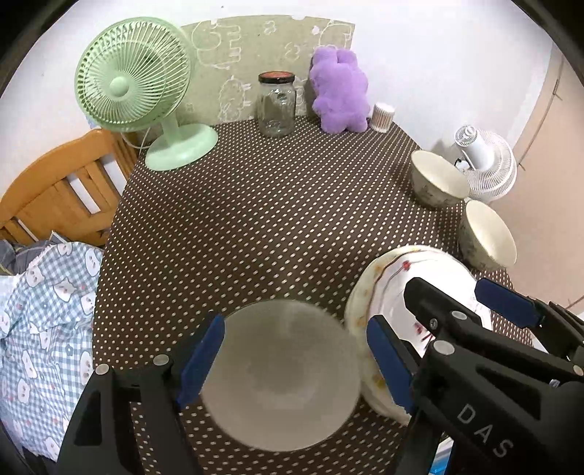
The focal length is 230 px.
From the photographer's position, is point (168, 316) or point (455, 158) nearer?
point (168, 316)

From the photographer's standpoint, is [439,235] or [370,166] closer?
[439,235]

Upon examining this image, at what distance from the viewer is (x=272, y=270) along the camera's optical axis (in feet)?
0.88

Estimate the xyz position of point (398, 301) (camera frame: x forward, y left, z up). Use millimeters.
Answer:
(221, -113, -53)

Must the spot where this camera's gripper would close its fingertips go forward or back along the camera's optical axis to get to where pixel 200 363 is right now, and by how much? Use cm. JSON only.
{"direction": "back", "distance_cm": 5.3}

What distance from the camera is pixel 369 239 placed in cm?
30.0

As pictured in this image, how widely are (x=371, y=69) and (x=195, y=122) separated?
0.47 m

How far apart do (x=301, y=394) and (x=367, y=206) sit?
28.2cm

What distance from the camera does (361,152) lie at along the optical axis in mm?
418

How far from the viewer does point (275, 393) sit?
0.15 metres

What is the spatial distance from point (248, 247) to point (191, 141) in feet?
0.94

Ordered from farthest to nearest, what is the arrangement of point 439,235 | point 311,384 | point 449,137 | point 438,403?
point 449,137 > point 439,235 > point 311,384 > point 438,403

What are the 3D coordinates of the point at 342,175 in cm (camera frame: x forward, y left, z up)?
(37.1, -8.5, 13.6)

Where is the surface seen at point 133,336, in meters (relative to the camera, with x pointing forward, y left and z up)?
(0.207, 0.195, -0.101)

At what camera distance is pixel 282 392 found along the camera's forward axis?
0.495 ft

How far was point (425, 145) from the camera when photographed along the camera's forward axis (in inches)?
26.14

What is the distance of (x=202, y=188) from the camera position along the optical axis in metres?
0.34

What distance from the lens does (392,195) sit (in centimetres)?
35.4

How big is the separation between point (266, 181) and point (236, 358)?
277mm

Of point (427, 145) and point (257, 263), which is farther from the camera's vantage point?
point (427, 145)

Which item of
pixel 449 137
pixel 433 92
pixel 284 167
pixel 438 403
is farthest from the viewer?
pixel 449 137

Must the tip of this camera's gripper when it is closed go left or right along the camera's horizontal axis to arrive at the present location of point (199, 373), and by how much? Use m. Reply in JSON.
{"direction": "left", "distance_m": 0.038}

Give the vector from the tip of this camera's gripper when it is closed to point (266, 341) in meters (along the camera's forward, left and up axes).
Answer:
(0.037, 0.022, -0.035)

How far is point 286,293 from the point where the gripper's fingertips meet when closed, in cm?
12.4

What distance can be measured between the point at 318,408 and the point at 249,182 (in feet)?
1.07

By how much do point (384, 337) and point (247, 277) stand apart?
19.6cm

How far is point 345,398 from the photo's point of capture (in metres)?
0.14
